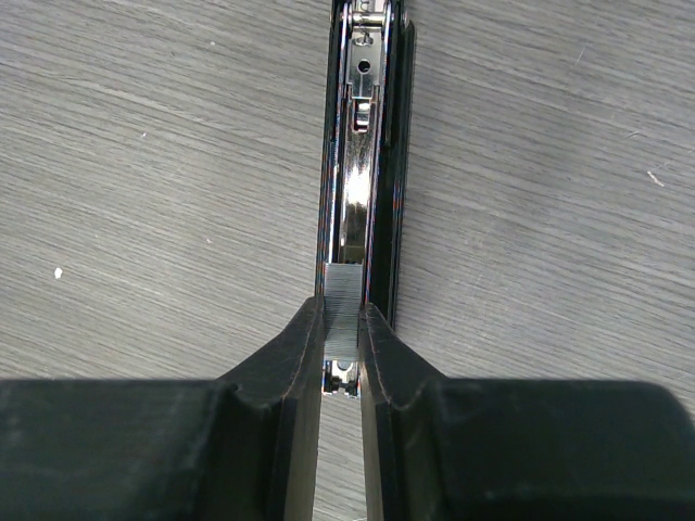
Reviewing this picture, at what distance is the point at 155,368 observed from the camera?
0.212 meters

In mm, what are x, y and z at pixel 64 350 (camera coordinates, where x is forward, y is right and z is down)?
(218, -147, 47)

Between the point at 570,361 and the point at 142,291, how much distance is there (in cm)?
19.8

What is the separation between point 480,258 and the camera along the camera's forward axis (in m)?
0.177

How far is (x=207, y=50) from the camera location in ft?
0.568

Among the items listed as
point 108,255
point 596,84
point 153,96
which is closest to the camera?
point 596,84

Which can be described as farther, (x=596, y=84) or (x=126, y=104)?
(x=126, y=104)

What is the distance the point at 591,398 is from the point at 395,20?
13.5cm

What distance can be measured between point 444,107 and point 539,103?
0.116 ft

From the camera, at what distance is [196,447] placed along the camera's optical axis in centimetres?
3.4

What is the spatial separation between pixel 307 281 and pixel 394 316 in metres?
0.042

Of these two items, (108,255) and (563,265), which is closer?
(563,265)

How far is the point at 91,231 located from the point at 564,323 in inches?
8.57

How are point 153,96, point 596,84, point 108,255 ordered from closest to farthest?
1. point 596,84
2. point 153,96
3. point 108,255

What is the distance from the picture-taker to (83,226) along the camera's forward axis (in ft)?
0.655

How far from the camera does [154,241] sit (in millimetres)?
196

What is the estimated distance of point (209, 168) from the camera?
7.27 inches

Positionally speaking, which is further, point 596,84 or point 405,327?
point 405,327

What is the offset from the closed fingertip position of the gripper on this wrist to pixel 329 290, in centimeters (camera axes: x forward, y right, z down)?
(-0.8, -0.4, -0.8)

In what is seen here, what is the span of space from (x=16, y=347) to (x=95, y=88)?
0.142 m

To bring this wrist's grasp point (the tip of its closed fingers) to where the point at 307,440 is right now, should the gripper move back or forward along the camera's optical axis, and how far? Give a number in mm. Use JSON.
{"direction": "back", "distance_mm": 61}

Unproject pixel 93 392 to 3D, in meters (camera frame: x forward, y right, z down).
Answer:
(0.033, -0.020, 0.010)

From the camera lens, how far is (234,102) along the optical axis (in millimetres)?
176

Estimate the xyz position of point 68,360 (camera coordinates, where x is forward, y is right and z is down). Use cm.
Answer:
(21.9, -14.6, 5.2)

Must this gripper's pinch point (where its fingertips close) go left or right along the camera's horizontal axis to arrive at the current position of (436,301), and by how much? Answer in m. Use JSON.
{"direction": "right", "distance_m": 0.040}

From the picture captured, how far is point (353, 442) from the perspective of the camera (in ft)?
0.678

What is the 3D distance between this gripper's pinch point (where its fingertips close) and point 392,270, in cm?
2.5
